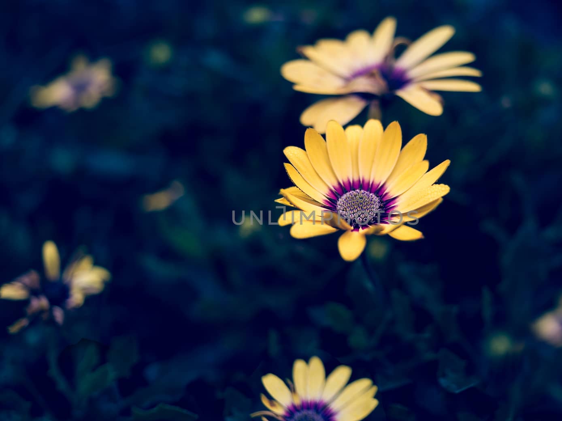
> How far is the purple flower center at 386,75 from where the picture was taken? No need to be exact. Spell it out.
twenty-one centimetres
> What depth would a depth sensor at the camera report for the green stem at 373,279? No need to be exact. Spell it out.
twenty-one centimetres
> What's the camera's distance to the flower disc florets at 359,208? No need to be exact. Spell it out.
twenty centimetres
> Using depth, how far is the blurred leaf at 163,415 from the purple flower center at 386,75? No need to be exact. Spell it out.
twelve centimetres
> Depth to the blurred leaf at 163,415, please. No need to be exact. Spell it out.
twenty centimetres
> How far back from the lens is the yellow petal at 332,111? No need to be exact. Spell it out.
twenty centimetres
